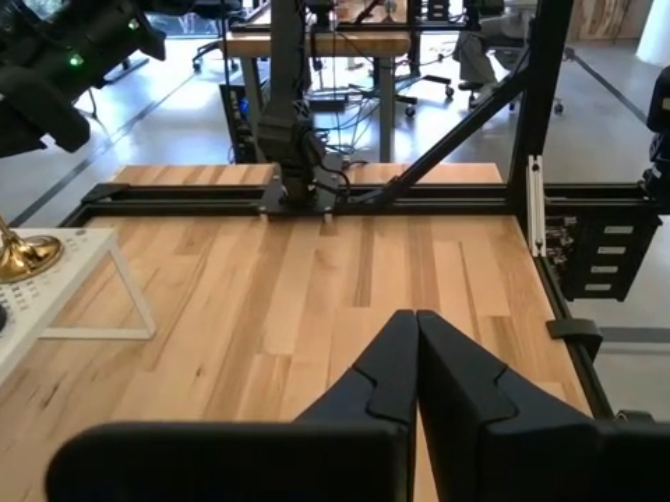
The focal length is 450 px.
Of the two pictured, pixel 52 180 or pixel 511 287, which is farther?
pixel 52 180

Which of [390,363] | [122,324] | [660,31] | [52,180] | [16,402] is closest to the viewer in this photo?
[390,363]

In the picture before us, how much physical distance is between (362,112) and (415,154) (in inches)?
20.76

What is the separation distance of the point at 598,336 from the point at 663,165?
386 mm

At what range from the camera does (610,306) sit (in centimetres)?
171.9

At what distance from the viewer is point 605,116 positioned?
3.098 meters

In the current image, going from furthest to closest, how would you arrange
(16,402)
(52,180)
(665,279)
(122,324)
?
1. (52,180)
2. (665,279)
3. (122,324)
4. (16,402)

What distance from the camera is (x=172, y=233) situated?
0.797 meters

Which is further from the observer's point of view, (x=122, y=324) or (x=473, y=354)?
(x=122, y=324)

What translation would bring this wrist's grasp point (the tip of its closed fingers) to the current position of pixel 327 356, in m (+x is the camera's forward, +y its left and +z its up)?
(0.445, 0.028, -0.108)

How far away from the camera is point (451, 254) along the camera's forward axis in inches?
27.11

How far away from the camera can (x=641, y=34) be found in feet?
14.364

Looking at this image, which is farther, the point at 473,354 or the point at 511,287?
the point at 511,287

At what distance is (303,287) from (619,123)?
3243mm

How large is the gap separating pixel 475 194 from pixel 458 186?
0.116 feet

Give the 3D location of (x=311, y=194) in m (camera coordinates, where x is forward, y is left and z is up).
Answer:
(0.791, 0.038, 0.098)

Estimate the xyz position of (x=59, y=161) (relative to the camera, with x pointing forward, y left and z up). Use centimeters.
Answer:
(312.2, 180.0, 59.0)

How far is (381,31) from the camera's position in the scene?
1.928m

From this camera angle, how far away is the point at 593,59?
4.181m

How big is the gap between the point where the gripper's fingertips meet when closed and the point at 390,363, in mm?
34

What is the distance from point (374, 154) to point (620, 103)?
2.113m

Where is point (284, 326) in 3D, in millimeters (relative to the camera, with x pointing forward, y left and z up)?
(599, 65, -100)

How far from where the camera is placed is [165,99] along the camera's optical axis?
154.64 inches

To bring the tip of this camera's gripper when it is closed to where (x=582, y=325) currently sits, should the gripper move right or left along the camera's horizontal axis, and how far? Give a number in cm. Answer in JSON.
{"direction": "right", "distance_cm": 28.6}

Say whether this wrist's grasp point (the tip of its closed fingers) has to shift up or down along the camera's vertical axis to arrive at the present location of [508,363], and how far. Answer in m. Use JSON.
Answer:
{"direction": "down", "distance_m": 0.113}

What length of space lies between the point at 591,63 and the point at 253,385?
4756 millimetres

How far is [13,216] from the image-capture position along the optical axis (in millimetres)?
2597
